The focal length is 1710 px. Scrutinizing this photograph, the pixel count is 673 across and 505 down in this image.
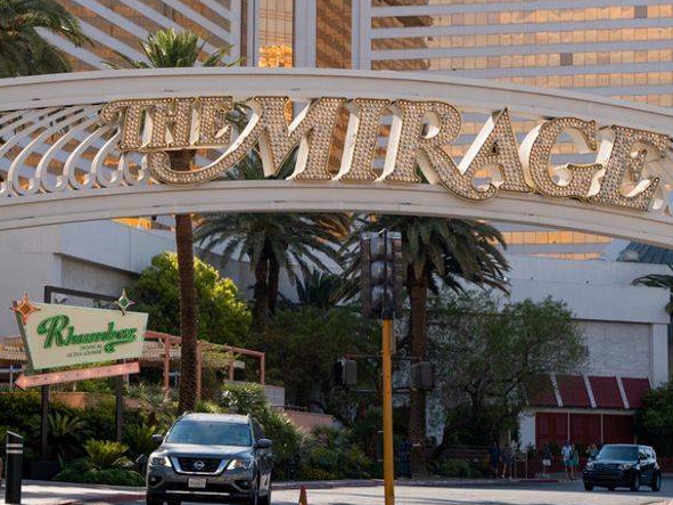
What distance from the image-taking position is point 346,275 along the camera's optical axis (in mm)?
67319

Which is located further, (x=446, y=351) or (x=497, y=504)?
(x=446, y=351)

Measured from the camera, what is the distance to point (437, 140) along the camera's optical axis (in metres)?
29.3

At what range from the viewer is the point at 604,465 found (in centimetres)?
5195

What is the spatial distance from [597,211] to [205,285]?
46.3 metres

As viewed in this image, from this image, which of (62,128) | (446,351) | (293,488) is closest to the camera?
(62,128)

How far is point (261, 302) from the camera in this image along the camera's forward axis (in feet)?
249

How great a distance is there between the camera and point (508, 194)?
96.0 feet

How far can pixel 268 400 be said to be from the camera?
5612cm

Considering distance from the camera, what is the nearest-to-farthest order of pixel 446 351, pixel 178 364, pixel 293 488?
pixel 293 488
pixel 178 364
pixel 446 351

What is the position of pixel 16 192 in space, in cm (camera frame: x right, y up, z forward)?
(-535, 101, 2869)

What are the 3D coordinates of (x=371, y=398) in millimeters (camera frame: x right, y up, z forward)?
(1585, -6542, 76742)

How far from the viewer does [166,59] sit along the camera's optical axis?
4897cm

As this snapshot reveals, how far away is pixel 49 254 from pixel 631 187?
43387mm

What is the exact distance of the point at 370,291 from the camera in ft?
77.3

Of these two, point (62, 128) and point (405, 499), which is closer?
point (62, 128)

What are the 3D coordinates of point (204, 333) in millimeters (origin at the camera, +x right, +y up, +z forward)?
(-5613, -3437, 72814)

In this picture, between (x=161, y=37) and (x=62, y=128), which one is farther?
(x=161, y=37)

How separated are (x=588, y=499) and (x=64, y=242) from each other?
33.0 metres

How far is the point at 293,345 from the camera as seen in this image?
7481cm

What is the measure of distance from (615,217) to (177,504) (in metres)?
8.98

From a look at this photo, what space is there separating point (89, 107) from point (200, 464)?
20.5ft

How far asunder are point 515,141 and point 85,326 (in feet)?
53.1
